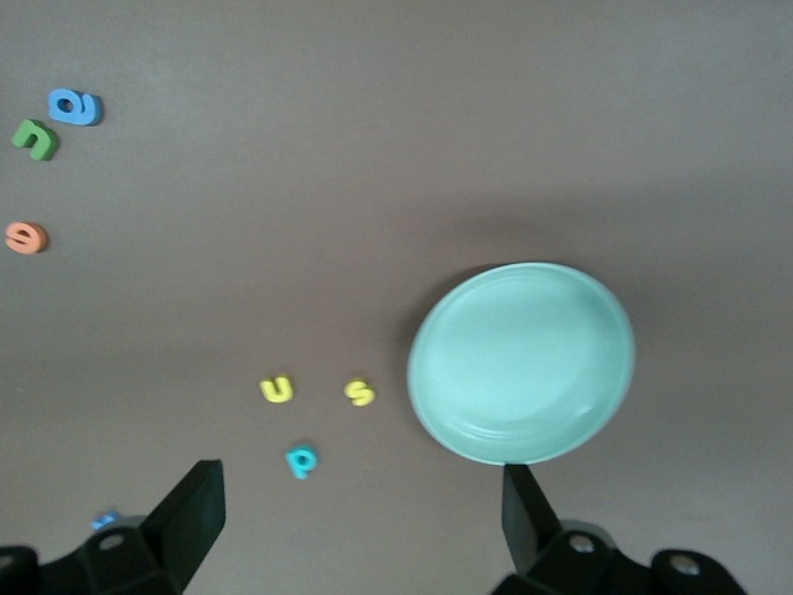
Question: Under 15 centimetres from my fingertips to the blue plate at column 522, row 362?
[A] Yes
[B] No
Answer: B

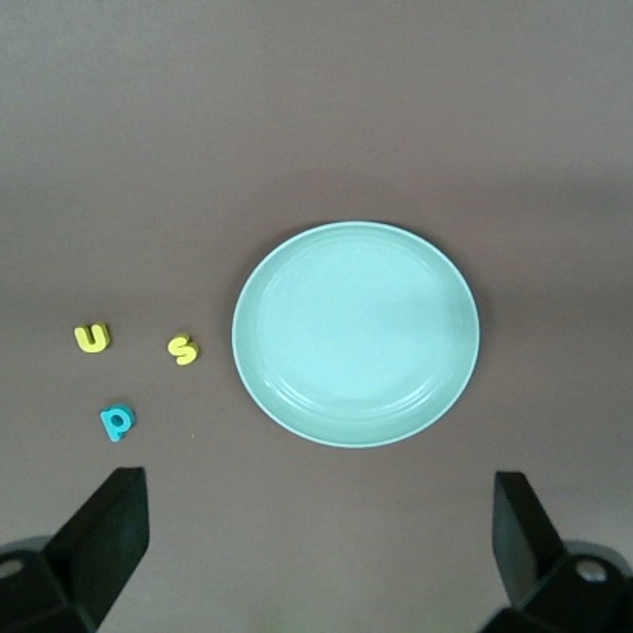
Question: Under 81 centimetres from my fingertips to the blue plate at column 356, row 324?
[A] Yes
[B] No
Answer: A

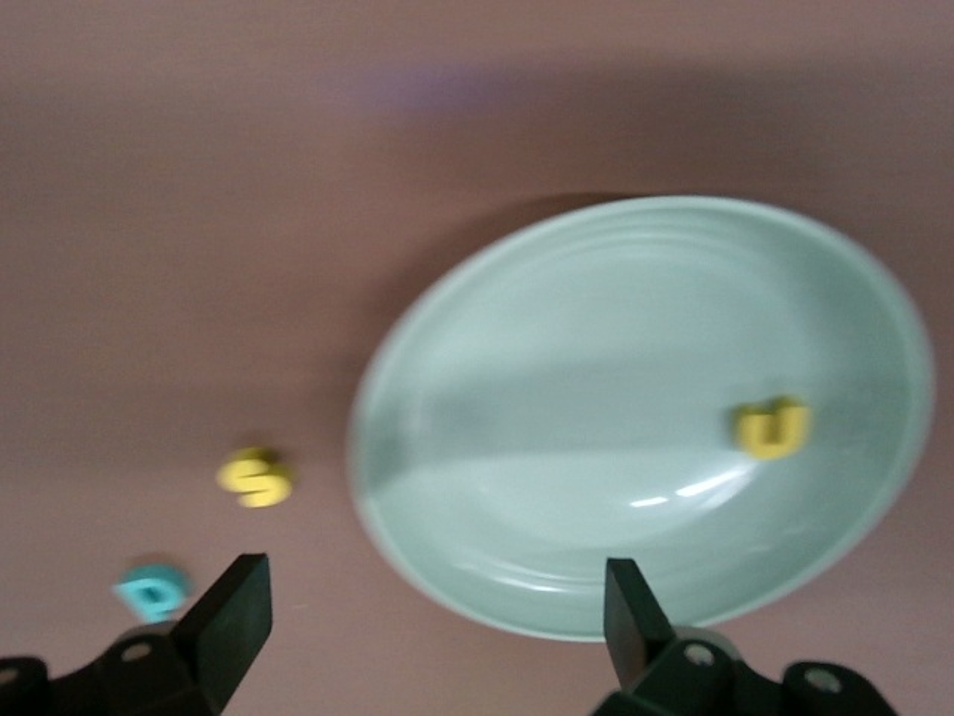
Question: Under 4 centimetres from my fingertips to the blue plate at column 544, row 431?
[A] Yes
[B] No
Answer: B

